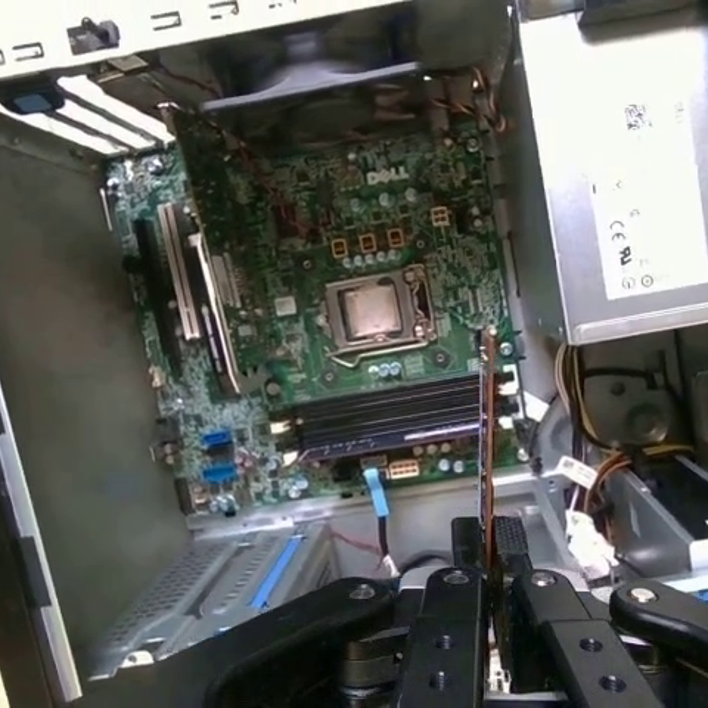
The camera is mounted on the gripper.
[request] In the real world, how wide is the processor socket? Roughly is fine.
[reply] Approximately 66 millimeters.
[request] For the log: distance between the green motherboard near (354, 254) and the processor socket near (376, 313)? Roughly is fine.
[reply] Approximately 41 millimeters.
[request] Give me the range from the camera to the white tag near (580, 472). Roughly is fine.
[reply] Approximately 365 millimeters.
